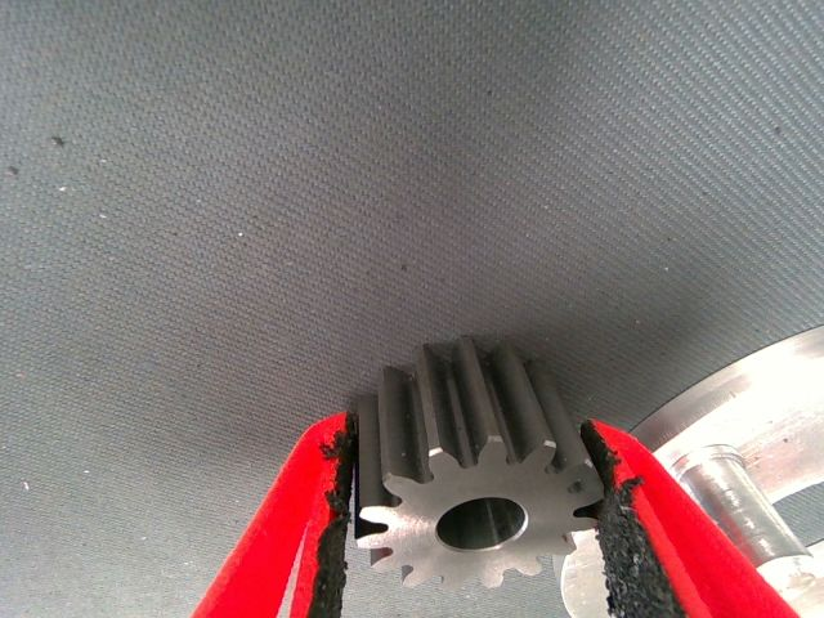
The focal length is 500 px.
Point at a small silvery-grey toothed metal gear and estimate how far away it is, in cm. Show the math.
Pixel: (477, 473)
Edges: (357, 462), (592, 464)
Span in the image = sqrt((592 - 357)**2 + (464 - 462)**2) = 235 px
Actual span ~ 3.8 cm
Distance from the camera = focal length * actual span / span in the image = 500 * 3.8 / 235 = 8.1 cm
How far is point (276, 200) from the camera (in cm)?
7.4
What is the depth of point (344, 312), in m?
0.086
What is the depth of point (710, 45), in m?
0.069
